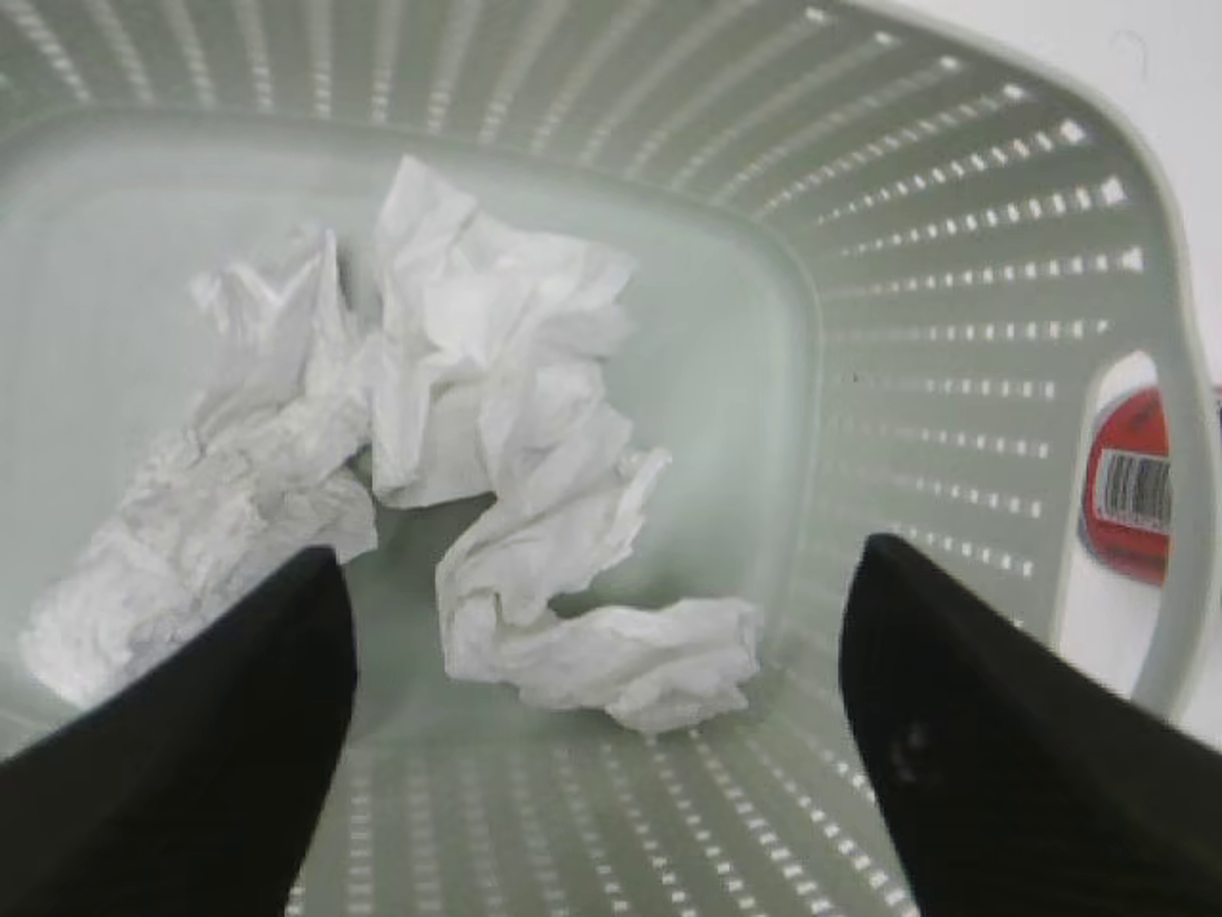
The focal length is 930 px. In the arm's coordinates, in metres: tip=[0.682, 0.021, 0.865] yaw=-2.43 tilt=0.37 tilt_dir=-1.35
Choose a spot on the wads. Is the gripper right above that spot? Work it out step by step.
Wads: pixel (514, 459)
Going straight down, the gripper lands at: (533, 507)
Gap right in the image ~ -0.004 m
Gap up in the image ~ 0.011 m
Image right, in the arm's axes = (cos(yaw), sin(yaw)) = (cos(-2.43), sin(-2.43)) = (-0.757, -0.653)
Image up, in the arm's axes = (-sin(yaw), cos(yaw)) = (0.653, -0.757)
Move = gap right * image right + gap up * image up = -0.004 * (-0.757, -0.653) + 0.011 * (0.653, -0.757) = (0.010, -0.006) m
Goal = tip + move = (0.682, 0.021) + (0.010, -0.006) = (0.692, 0.015) m
Distance to move = sqrt(0.010**2 + (-0.006)**2) = 0.012 m
Lined up (within 0.02 m)? 0.012 < 0.02, so yes
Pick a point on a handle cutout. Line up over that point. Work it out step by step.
Handle cutout: pixel (1135, 486)
Going straight down, the gripper lands at: (533, 507)
Gap right in the image ~ 0.148 m
Gap up in the image ~ 0.000 m
Image right, in the arm's axes = (cos(yaw), sin(yaw)) = (cos(-2.43), sin(-2.43)) = (-0.757, -0.653)
Image up, in the arm's axes = (-sin(yaw), cos(yaw)) = (0.653, -0.757)
Move = gap right * image right + gap up * image up = 0.148 * (-0.757, -0.653) + 0.000 * (0.653, -0.757) = (-0.112, -0.097) m
Goal = tip + move = (0.682, 0.021) + (-0.112, -0.097) = (0.570, -0.076) m
Distance to move = sqrt((-0.112)**2 + (-0.097)**2) = 0.148 m
Lined up before moving (within 0.02 m)? 0.148 >= 0.02, so no
